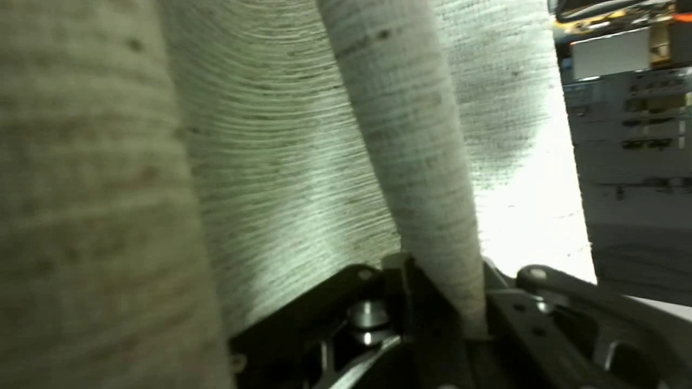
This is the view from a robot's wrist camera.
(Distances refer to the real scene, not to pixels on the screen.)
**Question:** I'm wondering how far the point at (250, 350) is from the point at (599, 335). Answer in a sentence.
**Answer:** The real-world distance between the point at (599, 335) and the point at (250, 350) is approximately 0.089 metres.

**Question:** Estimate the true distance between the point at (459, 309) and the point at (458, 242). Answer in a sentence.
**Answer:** Between the point at (459, 309) and the point at (458, 242), the distance is 0.019 metres.

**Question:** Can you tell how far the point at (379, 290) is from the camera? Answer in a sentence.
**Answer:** By my estimate, the point at (379, 290) is 0.119 metres from the camera.

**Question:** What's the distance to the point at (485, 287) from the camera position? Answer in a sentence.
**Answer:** By my estimate, the point at (485, 287) is 0.109 metres from the camera.

